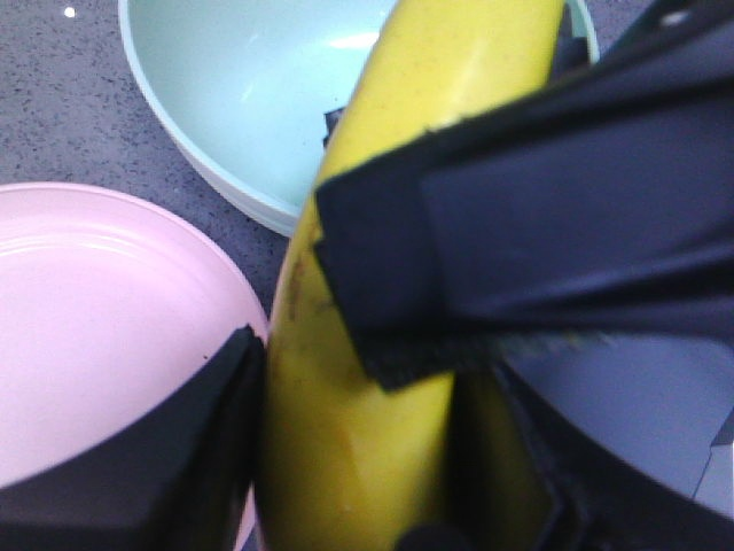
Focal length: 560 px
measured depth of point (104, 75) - 30.4 cm
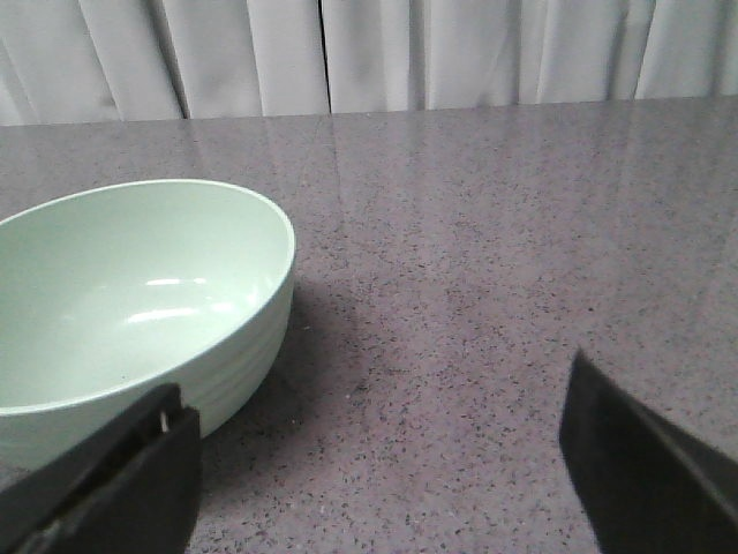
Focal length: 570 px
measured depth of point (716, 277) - 41.4 cm
